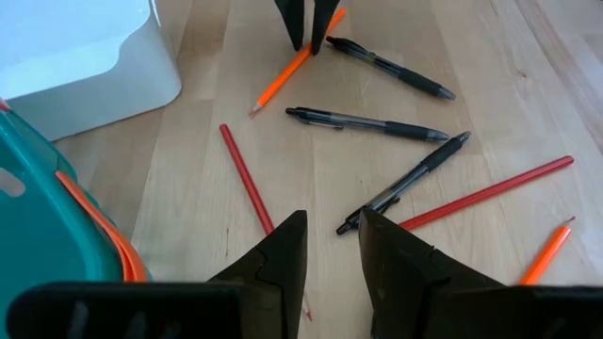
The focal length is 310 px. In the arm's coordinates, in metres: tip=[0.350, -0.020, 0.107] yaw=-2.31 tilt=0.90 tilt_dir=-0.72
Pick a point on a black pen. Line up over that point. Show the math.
Black pen: at (388, 197)
Spot straight below the gripper: (325, 288)
Error right in the image ≈ 0.050 m
Error up in the image ≈ 0.065 m
Image right, in the arm's axes = (cos(yaw), sin(yaw)) = (cos(-2.31), sin(-2.31)) = (-0.674, -0.739)
Image up, in the arm's axes = (-sin(yaw), cos(yaw)) = (0.739, -0.674)
Move = error right × image right + error up × image up = 0.050 × (-0.674, -0.739) + 0.065 × (0.739, -0.674) = (0.014, -0.081) m
New position = tip + move = (0.350, -0.020) + (0.014, -0.081) = (0.364, -0.101) m
Length of the move = √(0.014² + (-0.081)²) = 0.082 m
Lined up before the move (within 0.02 m)? 0.082 ≥ 0.02, so no
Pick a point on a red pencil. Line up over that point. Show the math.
Red pencil: at (563, 161)
Spot straight below the gripper: (325, 288)
Error right in the image ≈ 0.196 m
Error up in the image ≈ 0.094 m
Image right, in the arm's axes = (cos(yaw), sin(yaw)) = (cos(-2.31), sin(-2.31)) = (-0.674, -0.739)
Image up, in the arm's axes = (-sin(yaw), cos(yaw)) = (0.739, -0.674)
Move = error right × image right + error up × image up = 0.196 × (-0.674, -0.739) + 0.094 × (0.739, -0.674) = (-0.063, -0.208) m
New position = tip + move = (0.350, -0.020) + (-0.063, -0.208) = (0.287, -0.228) m
Length of the move = √((-0.063)² + (-0.208)²) = 0.217 m
Lined up before the move (within 0.02 m)? 0.217 ≥ 0.02, so no
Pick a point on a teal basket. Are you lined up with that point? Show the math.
Teal basket: at (57, 249)
Spot straight below the gripper: (325, 288)
Error right in the image ≈ -0.200 m
Error up in the image ≈ 0.030 m
Image right, in the arm's axes = (cos(yaw), sin(yaw)) = (cos(-2.31), sin(-2.31)) = (-0.674, -0.739)
Image up, in the arm's axes = (-sin(yaw), cos(yaw)) = (0.739, -0.674)
Move = error right × image right + error up × image up = -0.200 × (-0.674, -0.739) + 0.030 × (0.739, -0.674) = (0.157, 0.128) m
New position = tip + move = (0.350, -0.020) + (0.157, 0.128) = (0.507, 0.108) m
Length of the move = √(0.157² + 0.128²) = 0.203 m
Lined up (within 0.02 m)? 0.203 ≥ 0.02, so no
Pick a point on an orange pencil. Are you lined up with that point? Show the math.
Orange pencil: at (302, 56)
Spot straight below the gripper: (325, 288)
Error right in the image ≈ -0.014 m
Error up in the image ≈ 0.225 m
Image right, in the arm's axes = (cos(yaw), sin(yaw)) = (cos(-2.31), sin(-2.31)) = (-0.674, -0.739)
Image up, in the arm's axes = (-sin(yaw), cos(yaw)) = (0.739, -0.674)
Move = error right × image right + error up × image up = -0.014 × (-0.674, -0.739) + 0.225 × (0.739, -0.674) = (0.176, -0.141) m
New position = tip + move = (0.350, -0.020) + (0.176, -0.141) = (0.526, -0.161) m
Length of the move = √(0.176² + (-0.141)²) = 0.226 m
Lined up (within 0.02 m)? 0.226 ≥ 0.02, so no
